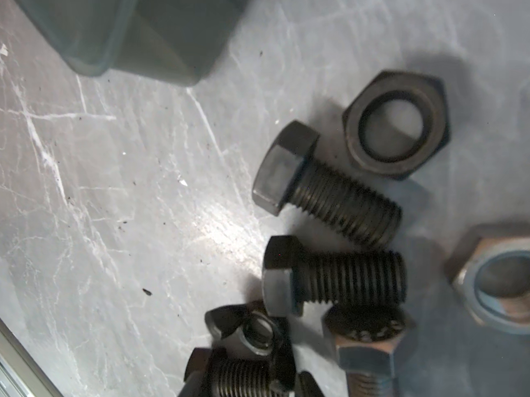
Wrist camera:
Prompt: To lose sight of the silver nut at [520, 281] as quickly as possible by panning, which way should the camera go, right or left?
[A] left
[B] right
Response: [A]

Prompt: Turning the picture 90 degrees clockwise into portrait, which half would hold the silver nut at [520, 281], the bottom or top?
[A] top
[B] bottom
Response: [B]

